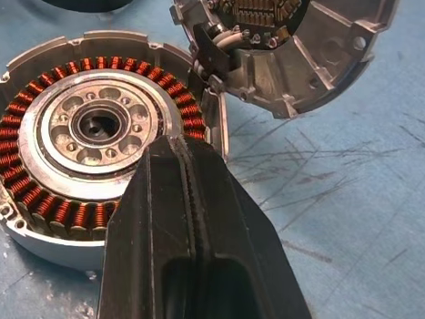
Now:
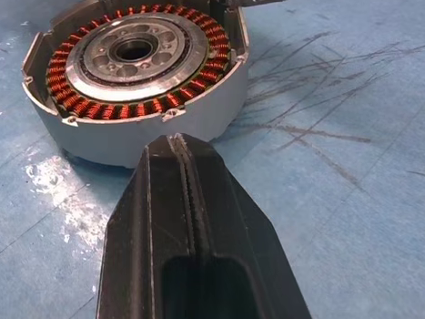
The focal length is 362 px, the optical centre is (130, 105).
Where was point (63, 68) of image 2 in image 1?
[16, 133]
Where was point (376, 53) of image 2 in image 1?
[348, 150]
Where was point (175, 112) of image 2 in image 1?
hidden
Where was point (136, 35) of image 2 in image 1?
[104, 102]
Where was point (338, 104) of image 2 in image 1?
[305, 209]
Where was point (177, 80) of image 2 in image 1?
hidden
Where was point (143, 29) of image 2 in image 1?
[113, 95]
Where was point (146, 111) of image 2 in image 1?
[105, 216]
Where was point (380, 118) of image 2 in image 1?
[344, 234]
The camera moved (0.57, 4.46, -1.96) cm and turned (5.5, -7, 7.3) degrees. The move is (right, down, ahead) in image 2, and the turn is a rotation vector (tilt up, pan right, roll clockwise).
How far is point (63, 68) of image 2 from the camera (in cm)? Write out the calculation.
Same point in image 1: (16, 133)
Lens distortion: small
With the camera's turn undone = (16, 133) rotated by (-5.5, 7, -7.3) degrees = (68, 178)
Parallax in y = 178 - 68 = 110 px
Pixels from centre = 178 - 105 = 73 px
Depth = (focal length * move down - pixels from centre * move ahead) / parallax = (362 * 4.46 - 73 * (-1.96)) / 110 = (1614.52 - (-143.08)) / 110 = 1757.6 / 110 = 16.0 cm
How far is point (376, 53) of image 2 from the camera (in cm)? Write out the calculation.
Same point in image 1: (348, 150)
Lens distortion: small
With the camera's turn undone = (348, 150) rotated by (-5.5, 7, -7.3) degrees = (424, 157)
Parallax in y = 157 - 53 = 104 px
Pixels from centre = 157 - 105 = 52 px
Depth = (focal length * move down - pixels from centre * move ahead) / parallax = (362 * 4.46 - 52 * (-1.96)) / 104 = (1614.52 - (-101.92)) / 104 = 1716.44 / 104 = 16.5 cm
